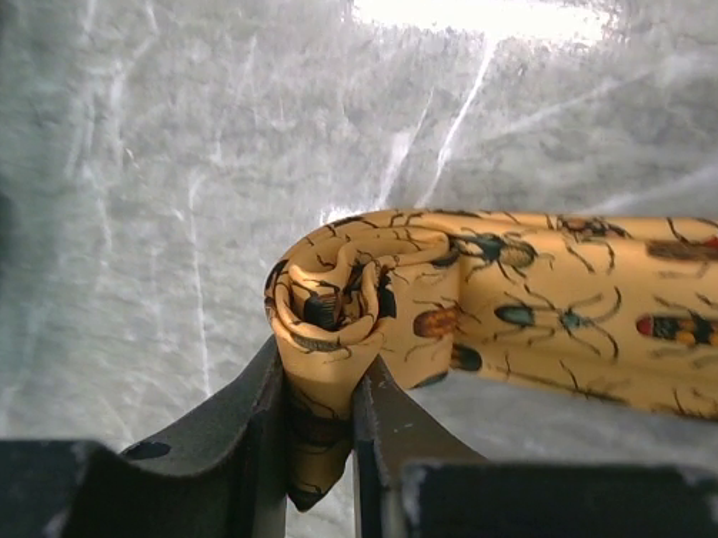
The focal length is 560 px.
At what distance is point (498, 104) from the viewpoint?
0.504 ft

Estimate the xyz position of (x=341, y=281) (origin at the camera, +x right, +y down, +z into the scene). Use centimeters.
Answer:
(-0.4, 0.3, 12.5)

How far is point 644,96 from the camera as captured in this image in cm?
13.9

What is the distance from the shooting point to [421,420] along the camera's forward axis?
0.090 meters

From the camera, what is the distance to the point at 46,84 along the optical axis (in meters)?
0.223

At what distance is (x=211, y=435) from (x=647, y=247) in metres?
0.110

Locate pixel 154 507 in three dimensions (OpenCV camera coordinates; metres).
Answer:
(-0.017, 0.020, 0.045)

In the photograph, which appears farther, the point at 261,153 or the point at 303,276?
the point at 261,153

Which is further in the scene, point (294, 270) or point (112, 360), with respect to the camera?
point (112, 360)

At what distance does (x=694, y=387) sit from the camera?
0.464 feet

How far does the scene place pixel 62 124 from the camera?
22.5 cm

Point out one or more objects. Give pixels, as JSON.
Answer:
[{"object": "gold tie", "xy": [608, 308]}]

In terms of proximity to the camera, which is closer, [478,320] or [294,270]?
[294,270]

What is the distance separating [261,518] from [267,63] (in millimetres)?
144

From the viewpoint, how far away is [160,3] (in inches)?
7.49

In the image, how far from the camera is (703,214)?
0.140 meters

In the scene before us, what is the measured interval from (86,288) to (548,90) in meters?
0.206

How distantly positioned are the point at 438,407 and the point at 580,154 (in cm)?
9.1
